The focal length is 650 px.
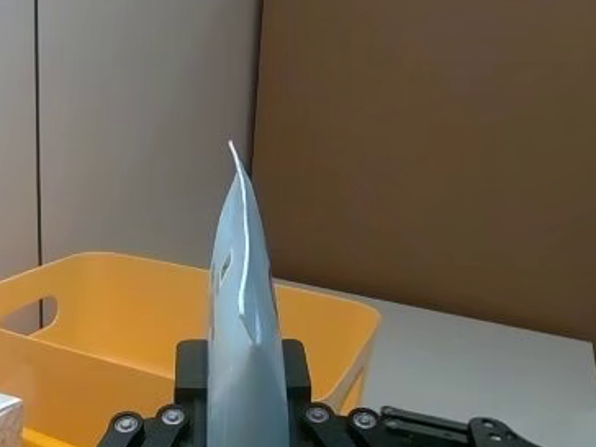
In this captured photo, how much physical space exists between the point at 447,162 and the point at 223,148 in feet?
0.98

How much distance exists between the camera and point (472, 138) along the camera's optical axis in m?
0.83

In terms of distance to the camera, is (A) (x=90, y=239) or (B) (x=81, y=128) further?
(A) (x=90, y=239)

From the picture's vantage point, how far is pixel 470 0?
800 millimetres

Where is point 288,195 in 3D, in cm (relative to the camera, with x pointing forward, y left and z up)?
(95.0, 1.6, 4.0)

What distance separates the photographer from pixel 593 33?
0.76 m

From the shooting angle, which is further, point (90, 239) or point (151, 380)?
point (90, 239)

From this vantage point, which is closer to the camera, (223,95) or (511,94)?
(511,94)

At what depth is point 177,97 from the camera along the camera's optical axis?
2.492ft

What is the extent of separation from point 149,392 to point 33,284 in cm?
21.5

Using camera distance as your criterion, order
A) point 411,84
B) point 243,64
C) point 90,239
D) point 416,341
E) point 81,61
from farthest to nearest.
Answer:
point 243,64
point 411,84
point 416,341
point 90,239
point 81,61

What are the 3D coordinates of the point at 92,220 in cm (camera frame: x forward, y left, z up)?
(64.8, 21.3, 0.4)

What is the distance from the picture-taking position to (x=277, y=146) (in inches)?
37.03

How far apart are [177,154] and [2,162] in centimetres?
28.4

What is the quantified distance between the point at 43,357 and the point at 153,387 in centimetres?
8.5

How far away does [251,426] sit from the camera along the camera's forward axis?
0.461 ft

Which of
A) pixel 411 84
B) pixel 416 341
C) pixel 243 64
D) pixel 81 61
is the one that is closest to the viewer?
pixel 81 61

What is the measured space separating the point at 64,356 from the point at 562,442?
451 millimetres

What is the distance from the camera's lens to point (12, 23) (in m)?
0.51

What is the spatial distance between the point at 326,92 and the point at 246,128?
5.30 inches

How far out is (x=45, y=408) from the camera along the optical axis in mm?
429

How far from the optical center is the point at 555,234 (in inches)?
32.26

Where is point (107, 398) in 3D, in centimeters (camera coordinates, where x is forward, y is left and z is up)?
(40.7, 12.5, -11.5)
